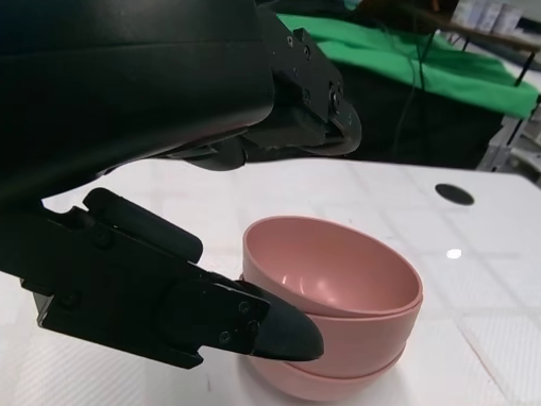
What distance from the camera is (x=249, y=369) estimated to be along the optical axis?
29.2 centimetres

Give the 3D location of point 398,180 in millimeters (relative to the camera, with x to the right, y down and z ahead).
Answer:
(183, -32, 601)

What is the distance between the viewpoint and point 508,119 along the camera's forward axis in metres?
0.943

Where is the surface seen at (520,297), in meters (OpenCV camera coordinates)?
(0.261, 0.098, 0.426)

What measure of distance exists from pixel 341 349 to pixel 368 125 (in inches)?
27.84

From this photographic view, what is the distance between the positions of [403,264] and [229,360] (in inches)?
5.54

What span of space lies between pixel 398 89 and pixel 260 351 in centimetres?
81.2

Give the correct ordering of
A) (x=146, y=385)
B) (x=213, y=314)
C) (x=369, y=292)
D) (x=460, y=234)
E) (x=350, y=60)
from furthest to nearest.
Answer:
(x=350, y=60), (x=460, y=234), (x=369, y=292), (x=146, y=385), (x=213, y=314)

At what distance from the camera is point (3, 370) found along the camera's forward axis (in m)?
0.257

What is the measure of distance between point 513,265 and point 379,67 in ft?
1.551

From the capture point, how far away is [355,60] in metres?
0.788

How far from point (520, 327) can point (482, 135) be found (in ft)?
2.215

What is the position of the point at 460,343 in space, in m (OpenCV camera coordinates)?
(0.164, 0.122, 0.352)

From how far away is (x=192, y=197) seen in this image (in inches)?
18.07

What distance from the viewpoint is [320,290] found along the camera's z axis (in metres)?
0.310

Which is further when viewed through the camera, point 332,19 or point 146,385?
point 332,19

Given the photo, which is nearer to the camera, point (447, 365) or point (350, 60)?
point (447, 365)

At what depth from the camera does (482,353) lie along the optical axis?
0.347 metres

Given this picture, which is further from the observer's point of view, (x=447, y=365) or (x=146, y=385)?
(x=447, y=365)

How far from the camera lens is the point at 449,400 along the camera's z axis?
30.1cm

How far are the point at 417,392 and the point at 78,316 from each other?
0.284m

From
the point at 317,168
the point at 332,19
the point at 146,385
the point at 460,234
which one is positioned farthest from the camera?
the point at 332,19

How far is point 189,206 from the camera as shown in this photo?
44.4cm
